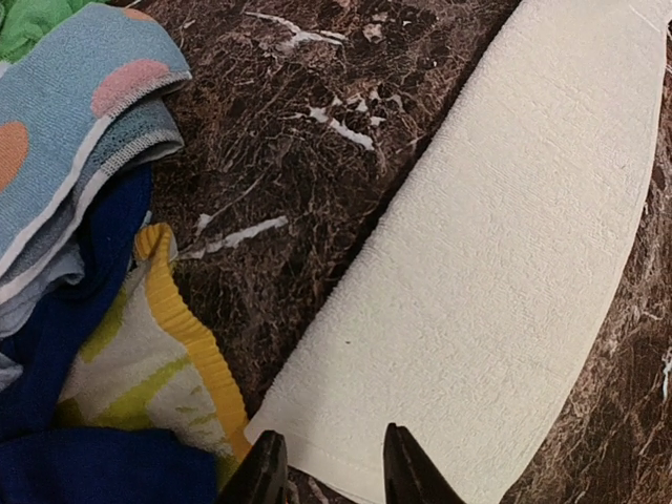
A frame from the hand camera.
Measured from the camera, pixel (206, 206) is 17.0 centimetres away.
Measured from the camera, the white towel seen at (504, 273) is 15.3 centimetres away.
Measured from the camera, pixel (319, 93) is 17.7 centimetres away.
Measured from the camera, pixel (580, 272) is 15.2 centimetres away.
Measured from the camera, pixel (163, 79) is 15.0 centimetres away.
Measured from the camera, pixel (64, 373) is 12.8 centimetres away.
